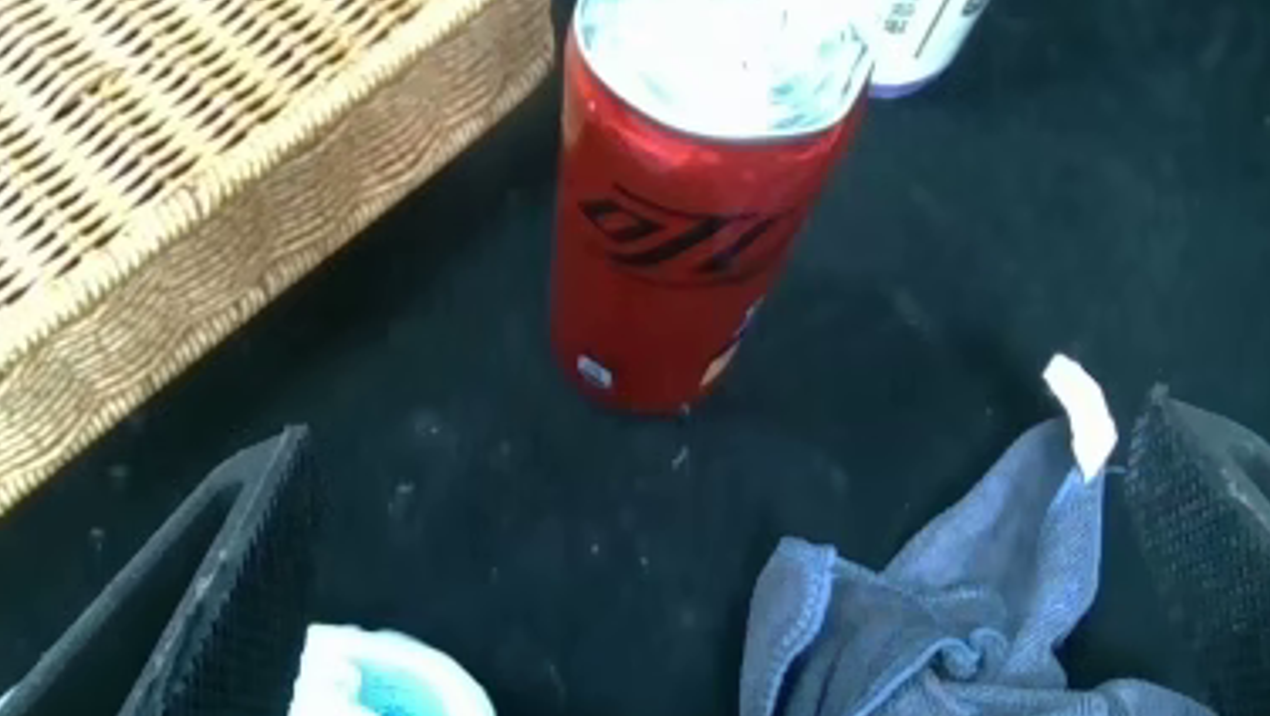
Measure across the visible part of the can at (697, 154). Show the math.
Actual size ≈ 5.1 cm
Endpoints: (566, 147), (832, 162)
Apparent size = sqrt((832 - 566)^2 + (162 - 147)^2) = 266 px
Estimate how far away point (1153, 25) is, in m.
0.39
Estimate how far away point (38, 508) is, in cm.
29.6
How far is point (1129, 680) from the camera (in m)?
0.29
